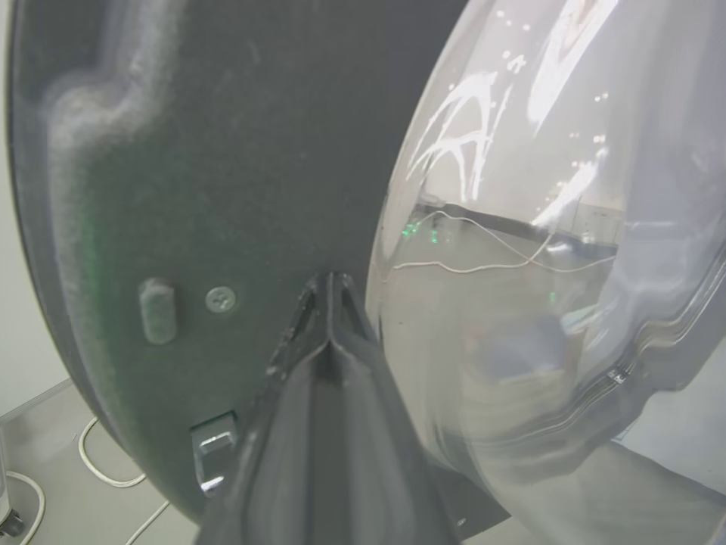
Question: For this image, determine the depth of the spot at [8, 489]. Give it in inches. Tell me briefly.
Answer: 25.7 inches from the camera.

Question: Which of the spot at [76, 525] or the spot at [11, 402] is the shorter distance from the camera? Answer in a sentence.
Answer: The spot at [76, 525] is nearer the lens.

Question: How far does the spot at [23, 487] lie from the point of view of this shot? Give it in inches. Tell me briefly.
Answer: 25.7 inches, roughly.

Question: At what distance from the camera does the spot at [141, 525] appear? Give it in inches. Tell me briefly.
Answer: Maybe 22.5 inches.

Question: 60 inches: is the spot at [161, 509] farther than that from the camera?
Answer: no

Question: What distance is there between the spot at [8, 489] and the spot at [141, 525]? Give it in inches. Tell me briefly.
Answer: Around 13.5 inches, point to point.

